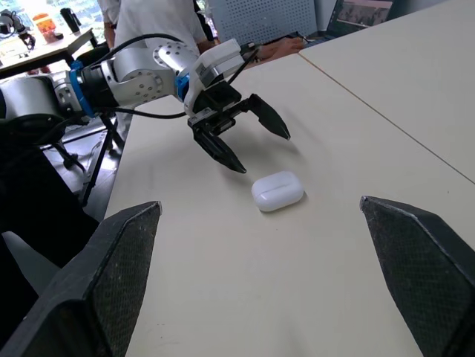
Any idea how wide the case at x=277, y=191 is?
Answer:
About 5.4 centimetres.
Give me the depth of the case at x=277, y=191.
Answer:
About 30.6 centimetres.
